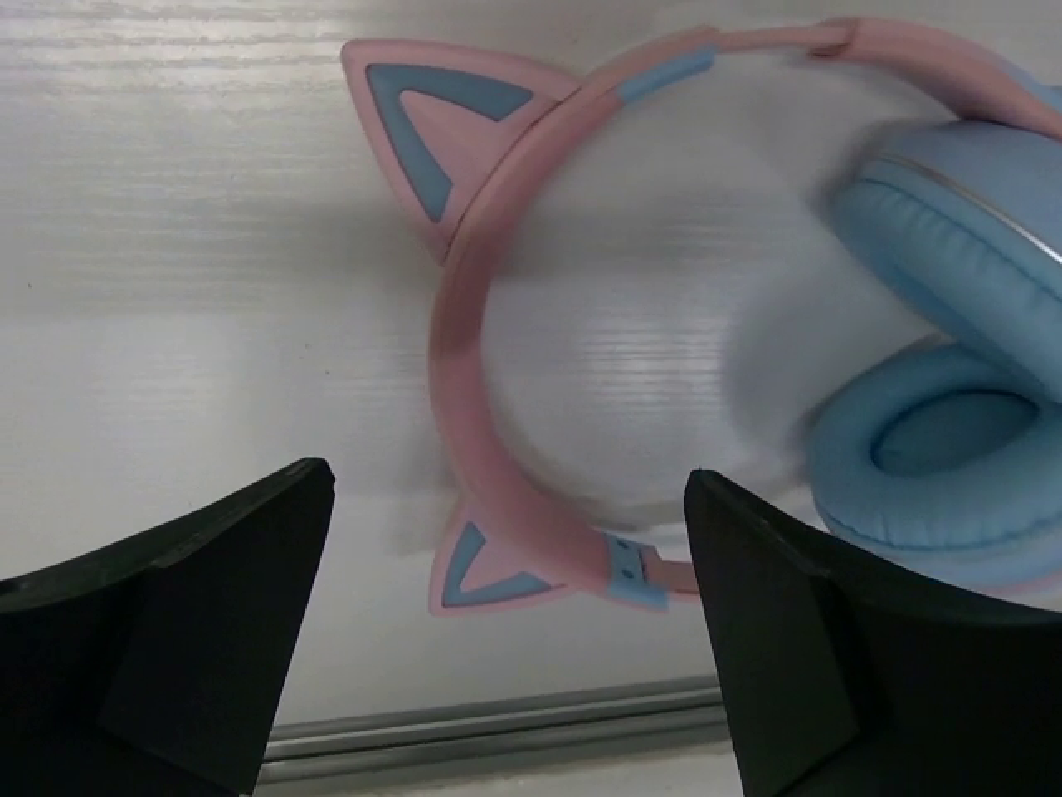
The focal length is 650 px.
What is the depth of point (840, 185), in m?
0.198
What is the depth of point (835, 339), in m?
0.222
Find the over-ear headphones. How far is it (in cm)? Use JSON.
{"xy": [935, 455], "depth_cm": 20.0}
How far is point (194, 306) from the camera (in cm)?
18.4
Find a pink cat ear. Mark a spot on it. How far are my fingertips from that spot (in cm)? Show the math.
Where the fingertips would meet: pixel (504, 477), depth ≈ 14.9 cm
Pink cat ear: pixel (443, 108), depth ≈ 15.5 cm
Forward = object depth - fingertip depth = 15.5 - 14.9 = 0.6 cm
Right of the fingertips ≈ -1.5 cm
Down from the fingertips ≈ -8.7 cm
Total distance = √(forward² + right² + down²) = √(0.6² + (-1.5)² + (-8.7)²) = 8.8 cm
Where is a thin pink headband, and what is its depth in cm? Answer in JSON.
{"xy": [470, 128], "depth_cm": 15.7}
